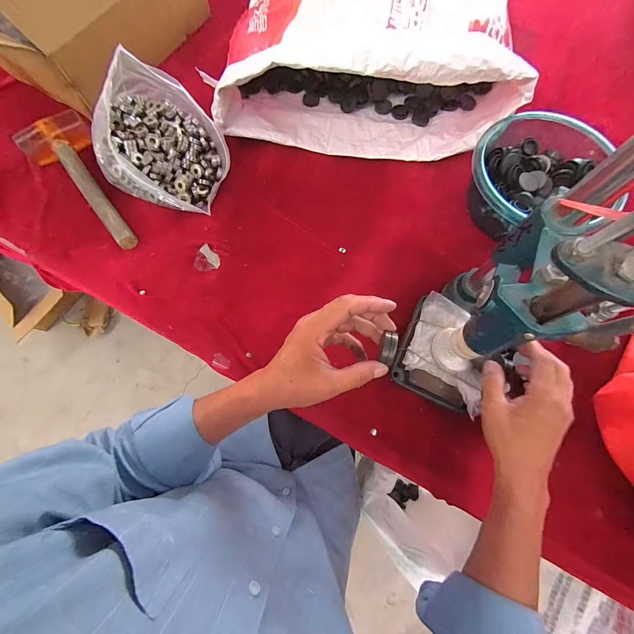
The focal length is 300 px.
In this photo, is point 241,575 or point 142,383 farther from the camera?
point 142,383

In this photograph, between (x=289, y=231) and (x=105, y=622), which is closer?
(x=105, y=622)

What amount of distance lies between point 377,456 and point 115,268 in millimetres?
490

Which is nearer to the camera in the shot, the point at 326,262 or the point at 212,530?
the point at 212,530

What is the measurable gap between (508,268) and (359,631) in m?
1.190

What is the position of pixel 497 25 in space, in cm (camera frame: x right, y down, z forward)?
(34.9, -56.5, 57.3)

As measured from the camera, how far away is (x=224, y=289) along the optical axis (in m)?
0.464

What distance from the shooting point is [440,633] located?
0.296 m

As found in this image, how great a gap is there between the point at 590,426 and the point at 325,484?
38.2 cm

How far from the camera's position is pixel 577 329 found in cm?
23.5

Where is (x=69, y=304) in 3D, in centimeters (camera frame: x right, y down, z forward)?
(-101.3, -5.1, 121.4)

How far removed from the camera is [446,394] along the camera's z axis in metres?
0.394

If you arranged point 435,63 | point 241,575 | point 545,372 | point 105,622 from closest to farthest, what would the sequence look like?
point 105,622
point 241,575
point 545,372
point 435,63

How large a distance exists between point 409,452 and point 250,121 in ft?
1.978

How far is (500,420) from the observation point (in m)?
0.307

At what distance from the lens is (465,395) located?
0.386 meters

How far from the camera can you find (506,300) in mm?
243

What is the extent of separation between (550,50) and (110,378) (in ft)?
5.290

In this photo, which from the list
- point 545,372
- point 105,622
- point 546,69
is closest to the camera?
point 105,622

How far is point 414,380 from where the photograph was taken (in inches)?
15.59

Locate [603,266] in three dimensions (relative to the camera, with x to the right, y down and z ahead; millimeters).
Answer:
(170, -30, 176)

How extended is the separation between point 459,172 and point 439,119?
5.37 inches

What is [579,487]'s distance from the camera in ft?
1.257
